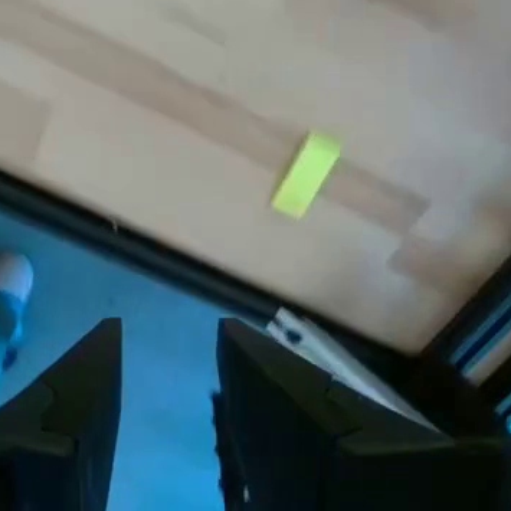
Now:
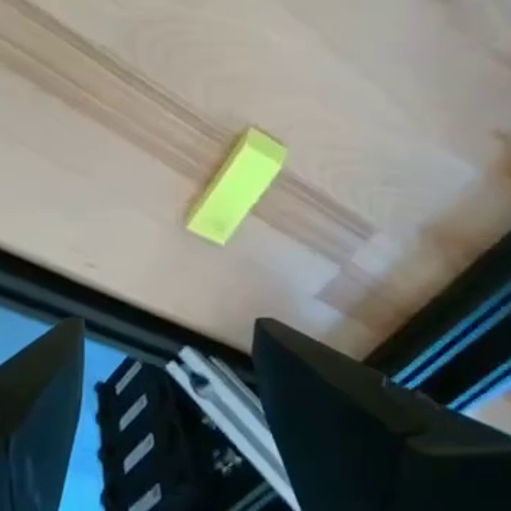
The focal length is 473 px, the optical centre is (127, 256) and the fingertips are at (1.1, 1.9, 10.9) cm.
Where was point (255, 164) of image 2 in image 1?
[317, 156]
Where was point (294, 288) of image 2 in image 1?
[367, 258]
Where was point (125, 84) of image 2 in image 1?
[220, 109]
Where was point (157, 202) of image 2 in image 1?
[248, 189]
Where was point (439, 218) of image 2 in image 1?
[488, 191]
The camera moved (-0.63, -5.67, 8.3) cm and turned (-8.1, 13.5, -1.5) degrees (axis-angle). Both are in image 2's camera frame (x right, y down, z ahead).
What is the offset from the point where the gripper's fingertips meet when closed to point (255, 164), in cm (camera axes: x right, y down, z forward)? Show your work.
Match in image 1: (317, 156)
Lens distortion: small
Without the rotation = (317, 156) rotated by (8.1, -13.5, 1.5) degrees = (205, 96)
Disparity in y = 96 - 164 = -68 px
Pixels from centre = 96 - 256 = -160 px
Depth = (focal length × move down - pixels from centre × move ahead) / disparity = (473 × (-5.67) - (-160) × 8.3) / (-68) = (-2681.91 - (-1328)) / (-68) = -1353.91 / (-68) = 19.9 cm
Right of the camera = (x - centre x) × depth / focal length = (255 - 127) × 19.9 / 473 = 5.4 cm
Down from the camera = (y - centre y) × depth / focal length = (164 - 256) × 19.9 / 473 = -3.9 cm
Offset = (right, down, depth) - fingertips = (5.4, -3.9, 19.9) - (1.1, 1.9, 10.9) = (4.3, -5.8, 9.0) cm
Would closing now pinch that exact spot? no
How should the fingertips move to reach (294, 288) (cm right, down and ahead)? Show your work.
Match in image 1: (367, 258)
Lens distortion: small
Without the rotation = (367, 258) rotated by (8.1, -13.5, 1.5) degrees = (242, 198)
Disparity in y = 198 - 288 = -90 px
Pixels from centre = 198 - 256 = -58 px
Depth = (focal length × move down - pixels from centre × move ahead) / disparity = (473 × (-5.67) - (-58) × 8.3) / (-90) = (-2681.91 - (-481.4)) / (-90) = -2200.51 / (-90) = 24.5 cm
Right of the camera = (x - centre x) × depth / focal length = (294 - 127) × 24.5 / 473 = 8.7 cm
Down from the camera = (y - centre y) × depth / focal length = (288 - 256) × 24.5 / 473 = 1.7 cm
Offset = (right, down, depth) - fingertips = (8.7, 1.7, 24.5) - (1.1, 1.9, 10.9) = (7.6, -0.2, 13.6) cm
Would closing now pinch that exact spot? no
